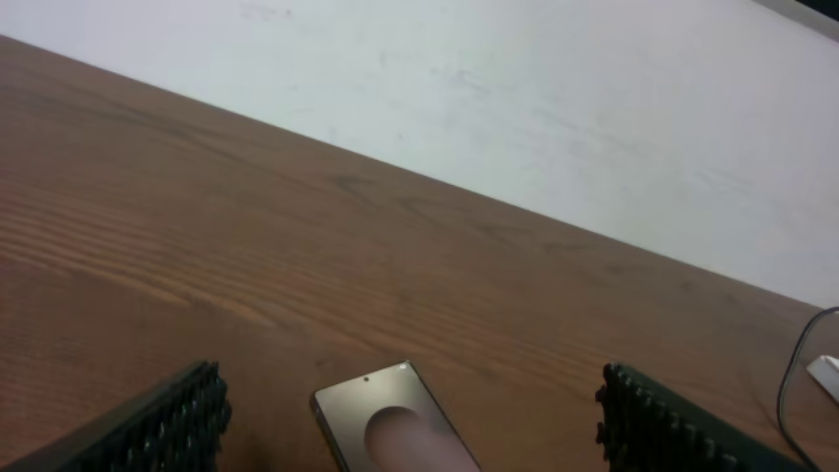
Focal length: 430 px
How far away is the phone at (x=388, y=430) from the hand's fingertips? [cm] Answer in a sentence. Right now, the phone at (x=388, y=430) is 19 cm from the gripper tips.
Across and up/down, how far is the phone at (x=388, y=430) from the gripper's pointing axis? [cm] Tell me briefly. Shift 2 cm left and 15 cm down.
